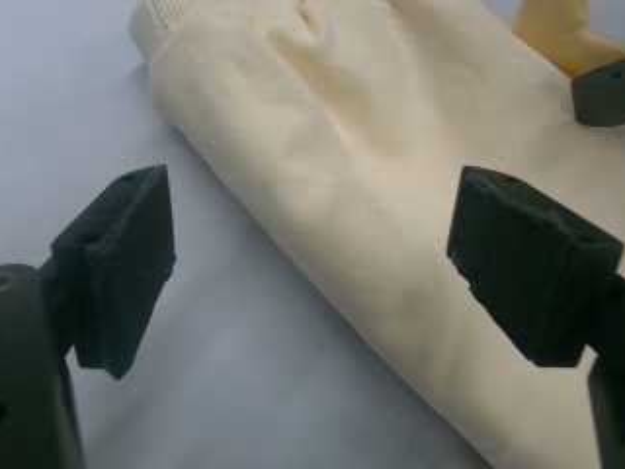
Straight-line distance, the garment at (379, 147) to the spot at (41, 38): 142 millimeters.
Straight-line distance, the spot at (151, 430) to the spot at (444, 167): 133 millimeters.
Straight-line distance, the spot at (192, 333) to the spot at (147, 382): 19 millimeters.
Straight-line distance, the spot at (92, 245) to the spot at (202, 51): 77 millimeters.
